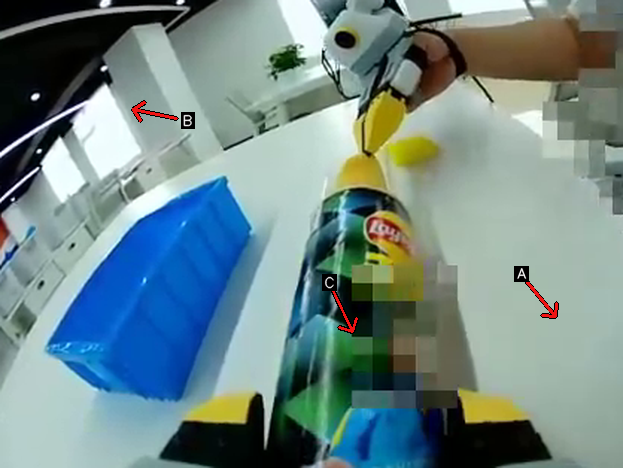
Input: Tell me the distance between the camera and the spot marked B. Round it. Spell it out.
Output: Three hundred sixty-seven centimetres.
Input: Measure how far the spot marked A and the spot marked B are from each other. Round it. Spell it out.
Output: Four hundred eighty centimetres.
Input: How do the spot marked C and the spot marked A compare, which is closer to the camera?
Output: The spot marked C.
